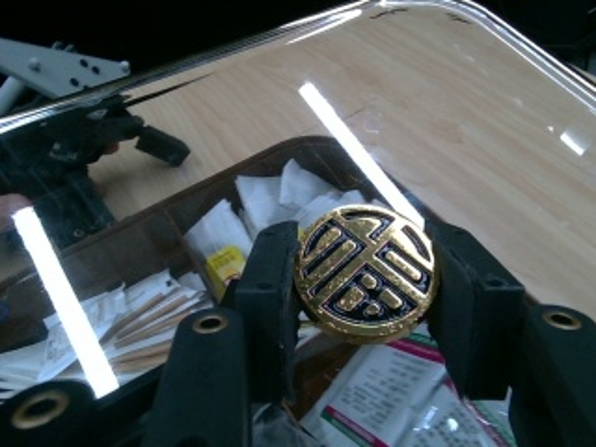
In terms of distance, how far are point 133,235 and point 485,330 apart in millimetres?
235

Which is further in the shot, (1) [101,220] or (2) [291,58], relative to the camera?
(2) [291,58]

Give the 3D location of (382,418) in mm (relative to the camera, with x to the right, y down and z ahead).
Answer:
(38, 87, 178)

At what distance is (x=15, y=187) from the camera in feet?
0.854

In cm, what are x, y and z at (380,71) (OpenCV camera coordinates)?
(9.1, -16.5, 43.4)

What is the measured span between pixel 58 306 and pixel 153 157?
0.168m

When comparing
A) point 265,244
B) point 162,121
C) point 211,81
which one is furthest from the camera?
point 211,81

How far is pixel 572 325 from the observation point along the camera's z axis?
0.207ft

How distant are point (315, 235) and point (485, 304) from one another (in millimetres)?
41

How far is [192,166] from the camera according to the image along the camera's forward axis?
1.217 feet

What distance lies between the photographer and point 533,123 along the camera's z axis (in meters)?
0.360

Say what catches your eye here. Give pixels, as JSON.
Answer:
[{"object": "clear lid", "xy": [529, 121]}]

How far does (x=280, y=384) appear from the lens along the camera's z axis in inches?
2.93

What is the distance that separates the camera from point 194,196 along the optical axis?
265mm

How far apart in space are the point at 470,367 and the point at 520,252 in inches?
9.58

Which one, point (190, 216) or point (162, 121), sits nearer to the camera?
point (190, 216)

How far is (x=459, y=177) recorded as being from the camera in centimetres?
32.9

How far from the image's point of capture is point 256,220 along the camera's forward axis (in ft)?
0.866
